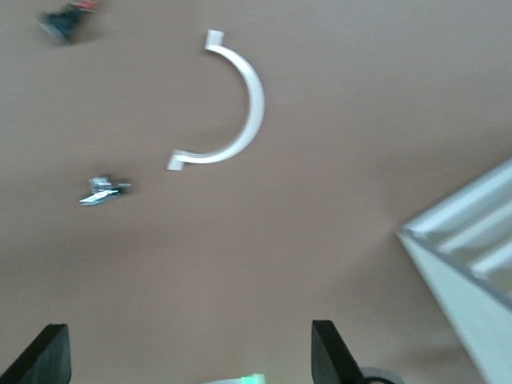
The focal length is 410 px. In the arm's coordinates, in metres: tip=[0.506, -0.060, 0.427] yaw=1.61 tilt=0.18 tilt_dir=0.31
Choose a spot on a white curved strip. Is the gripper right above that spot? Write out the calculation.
White curved strip: pixel (213, 39)
Where the gripper would land: (195, 140)
Gap right in the image ≈ 0.028 m
Gap up in the image ≈ 0.135 m
Image right, in the arm's axes = (cos(yaw), sin(yaw)) = (cos(1.61), sin(1.61)) = (-0.039, 0.999)
Image up, in the arm's axes = (-sin(yaw), cos(yaw)) = (-0.999, -0.039)
Move = gap right × image right + gap up × image up = 0.028 × (-0.039, 0.999) + 0.135 × (-0.999, -0.039) = (-0.136, 0.023) m
Goal = tip + move = (0.506, -0.060) + (-0.136, 0.023) = (0.370, -0.037) m
Distance to move = √((-0.136)² + 0.023²) = 0.138 m
Lined up (within 0.02 m)? 0.138 ≥ 0.02, so no
